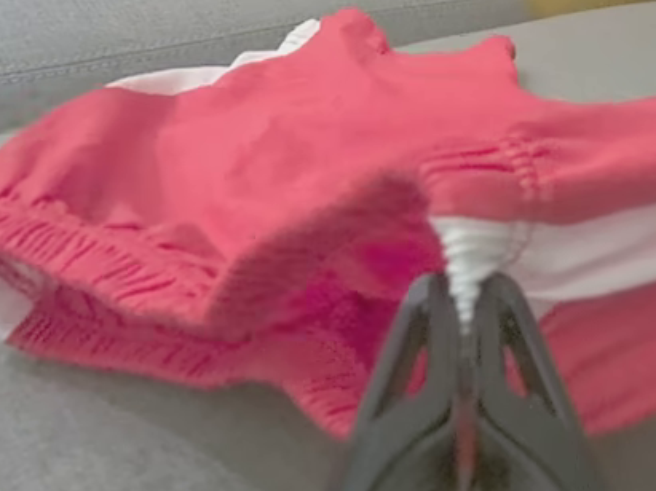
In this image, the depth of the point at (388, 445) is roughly 3 in.
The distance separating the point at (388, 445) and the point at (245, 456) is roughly 5 in.
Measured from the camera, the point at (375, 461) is 3 in away.
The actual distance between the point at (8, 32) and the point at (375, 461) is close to 20 in.
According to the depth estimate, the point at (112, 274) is 8 in from the camera.
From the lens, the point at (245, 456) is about 8 in away.
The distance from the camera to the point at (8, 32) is 20 in.
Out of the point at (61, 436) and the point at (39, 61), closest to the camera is the point at (61, 436).
